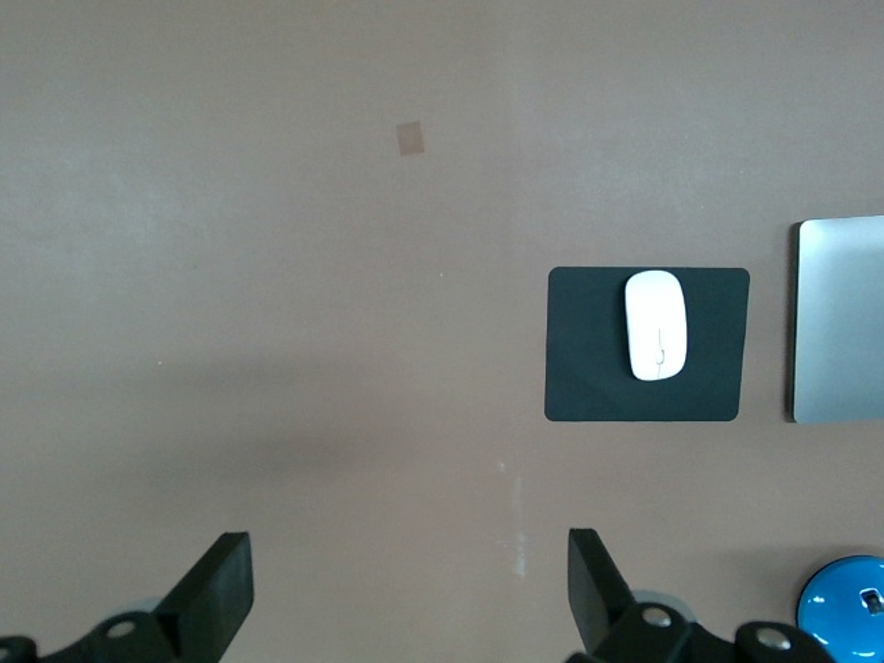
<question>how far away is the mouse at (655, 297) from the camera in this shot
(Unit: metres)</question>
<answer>0.532 m.</answer>
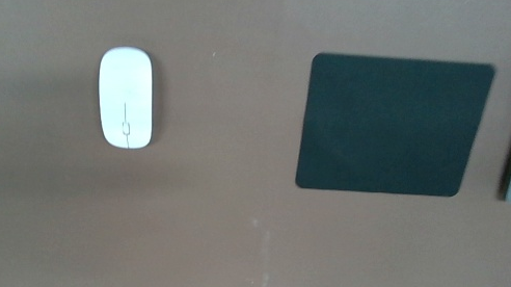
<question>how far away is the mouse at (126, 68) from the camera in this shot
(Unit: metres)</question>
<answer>0.435 m.</answer>
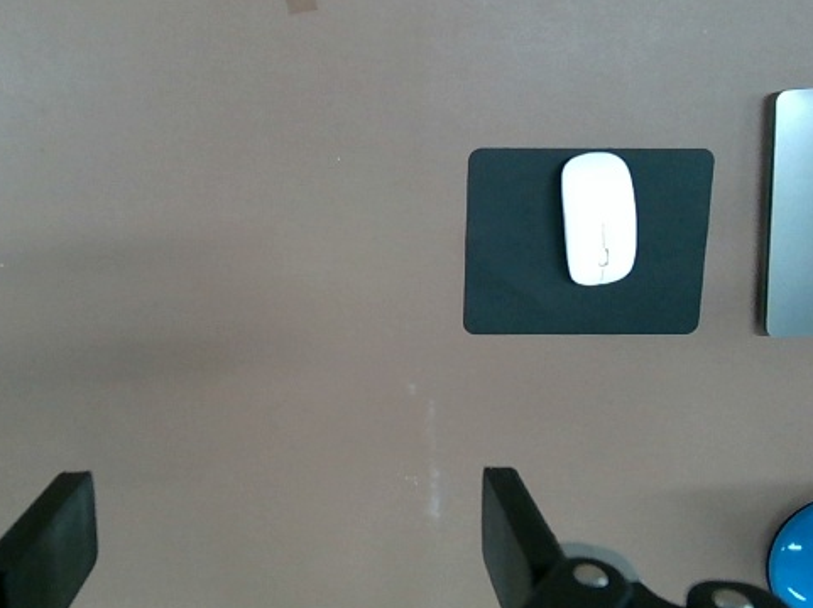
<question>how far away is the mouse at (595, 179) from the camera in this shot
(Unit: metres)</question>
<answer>0.536 m.</answer>
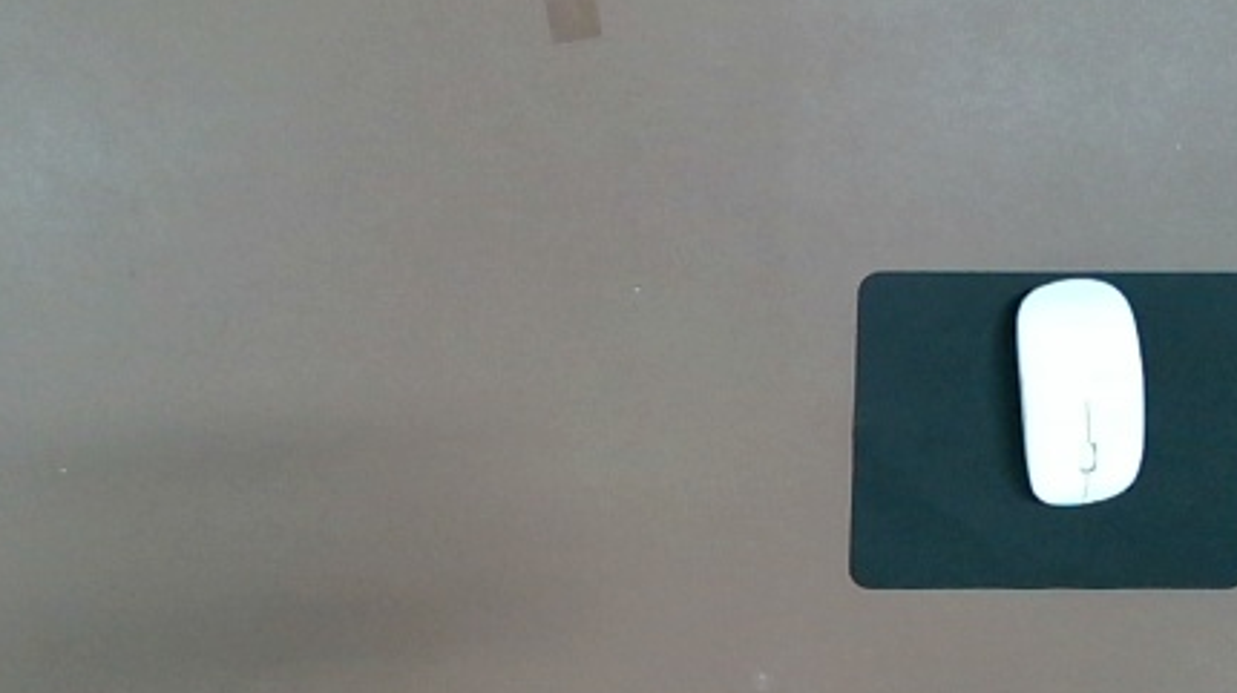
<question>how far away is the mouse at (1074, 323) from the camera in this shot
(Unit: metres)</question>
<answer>0.536 m.</answer>
